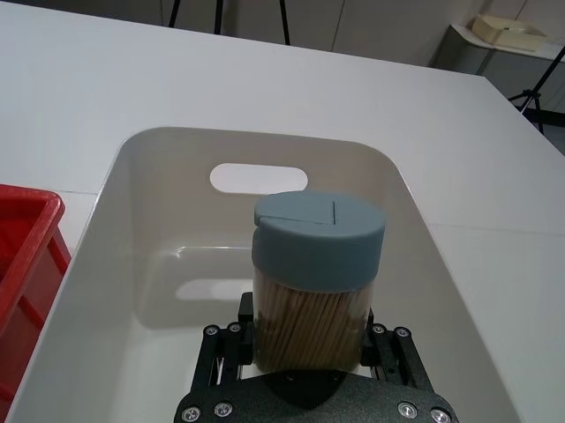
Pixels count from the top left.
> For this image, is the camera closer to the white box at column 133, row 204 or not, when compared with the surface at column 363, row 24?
Yep.
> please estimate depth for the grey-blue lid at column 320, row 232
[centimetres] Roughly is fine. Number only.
12
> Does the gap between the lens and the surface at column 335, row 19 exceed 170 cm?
Yep.
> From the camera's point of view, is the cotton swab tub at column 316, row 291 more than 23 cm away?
Nope.
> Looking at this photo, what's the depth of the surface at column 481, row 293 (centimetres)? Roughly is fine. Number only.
38
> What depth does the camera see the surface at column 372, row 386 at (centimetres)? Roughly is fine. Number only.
11
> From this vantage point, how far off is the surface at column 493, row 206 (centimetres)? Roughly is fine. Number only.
51
